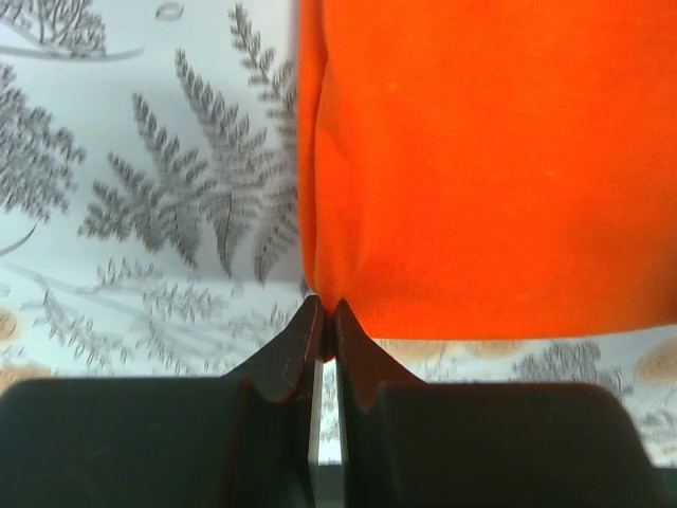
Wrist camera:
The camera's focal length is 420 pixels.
From pixel (146,254), how far is pixel (109,327)? In centimetres, please. -> 4.2 cm
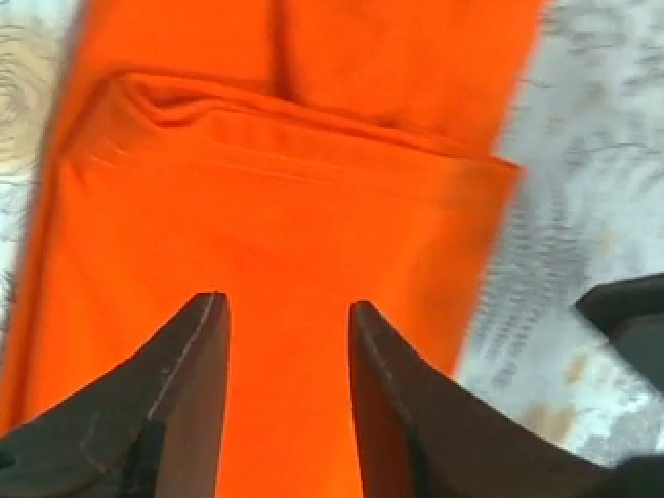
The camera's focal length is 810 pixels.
From pixel (236,326), how far is pixel (605,238)? In centimetres, please. -> 27.5 cm
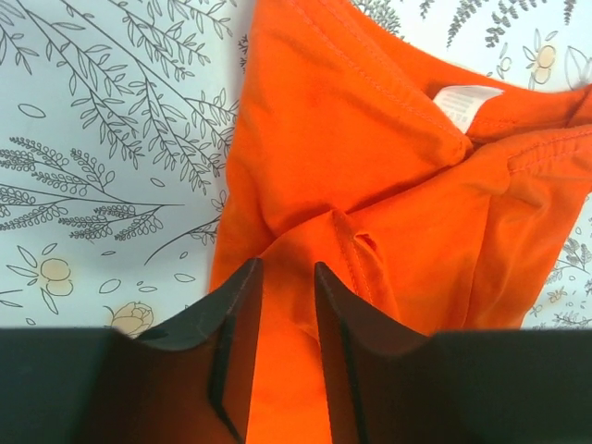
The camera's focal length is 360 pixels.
From pixel (504,249), how far is pixel (388,152)? In centimetres, please. -> 8.9 cm
